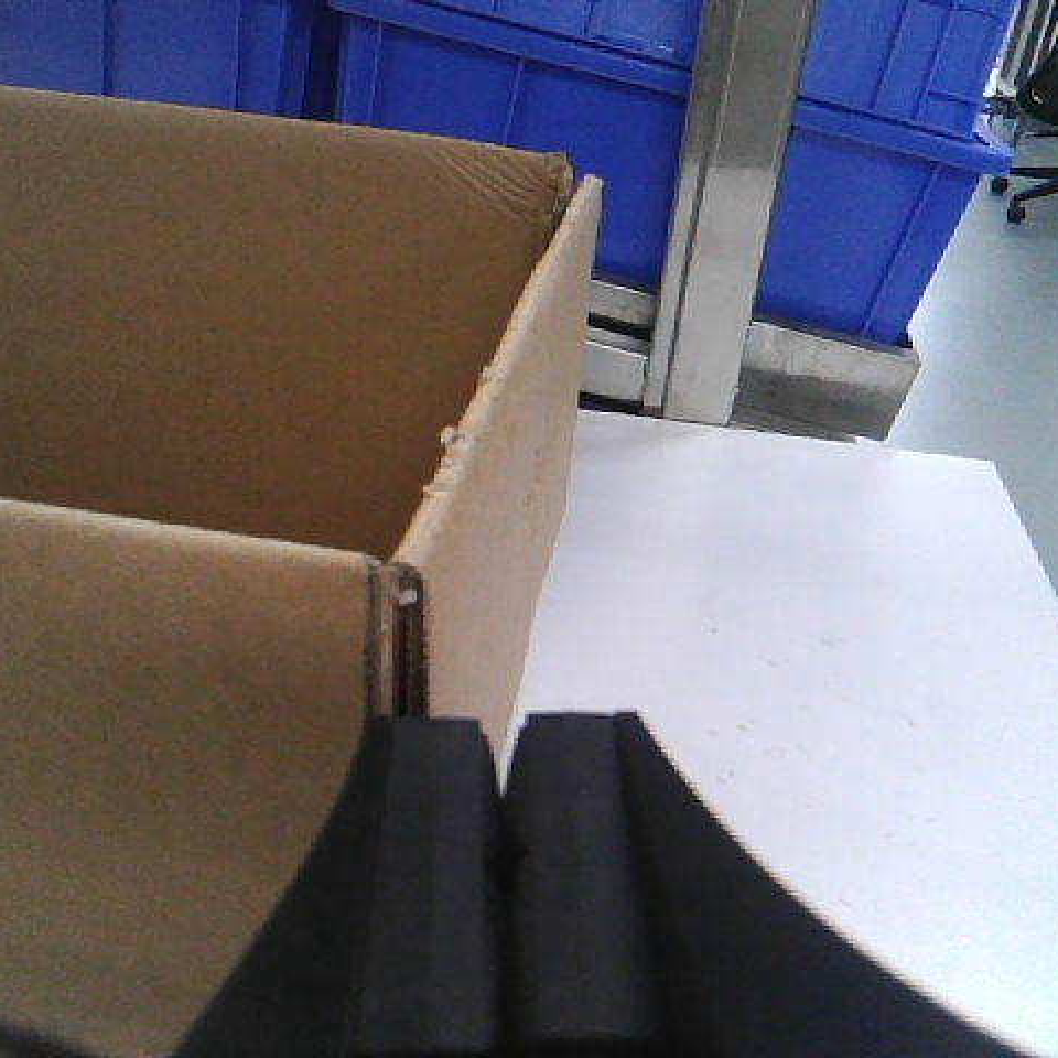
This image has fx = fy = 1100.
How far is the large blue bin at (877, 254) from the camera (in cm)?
75.9
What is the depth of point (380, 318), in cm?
42.7
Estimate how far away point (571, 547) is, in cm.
62.1
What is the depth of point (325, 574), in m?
0.165
